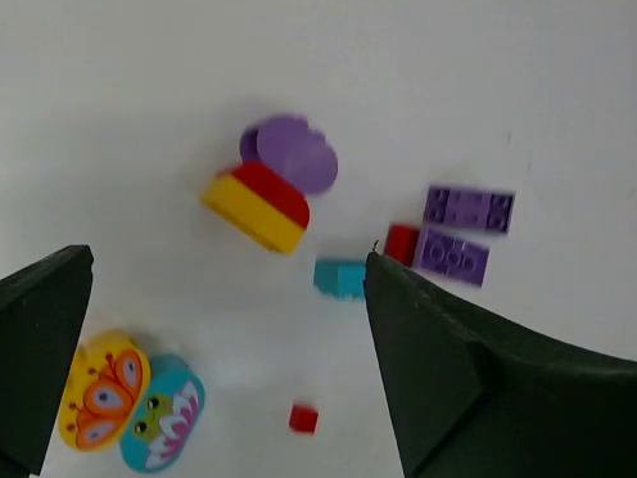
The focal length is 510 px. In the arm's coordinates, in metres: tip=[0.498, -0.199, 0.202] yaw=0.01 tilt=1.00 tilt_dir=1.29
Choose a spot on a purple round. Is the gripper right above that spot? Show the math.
Purple round: pixel (294, 153)
Where the gripper would land: (119, 245)
Offset right in the image ~ 0.106 m
Offset up in the image ~ 0.060 m
Image right, in the arm's axes = (cos(yaw), sin(yaw)) = (cos(0.01), sin(0.01)) = (1.000, 0.010)
Image up, in the arm's axes = (-sin(yaw), cos(yaw)) = (-0.010, 1.000)
Move = offset right * image right + offset up * image up = 0.106 * (1.000, 0.010) + 0.060 * (-0.010, 1.000) = (0.105, 0.061) m
New position = tip + move = (0.498, -0.199) + (0.105, 0.061) = (0.603, -0.138) m
Distance to move = sqrt(0.105**2 + 0.061**2) = 0.121 m
Lined up (within 0.02 m)? 0.121 >= 0.02, so no
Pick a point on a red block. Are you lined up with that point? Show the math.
Red block: pixel (402, 242)
Where the gripper would land: (119, 245)
Offset right in the image ~ 0.204 m
Offset up in the image ~ 0.002 m
Image right, in the arm's axes = (cos(yaw), sin(yaw)) = (cos(0.01), sin(0.01)) = (1.000, 0.010)
Image up, in the arm's axes = (-sin(yaw), cos(yaw)) = (-0.010, 1.000)
Move = offset right * image right + offset up * image up = 0.204 * (1.000, 0.010) + 0.002 * (-0.010, 1.000) = (0.204, 0.004) m
New position = tip + move = (0.498, -0.199) + (0.204, 0.004) = (0.702, -0.195) m
Distance to move = sqrt(0.204**2 + 0.004**2) = 0.204 m
Lined up (within 0.02 m)? 0.204 >= 0.02, so no
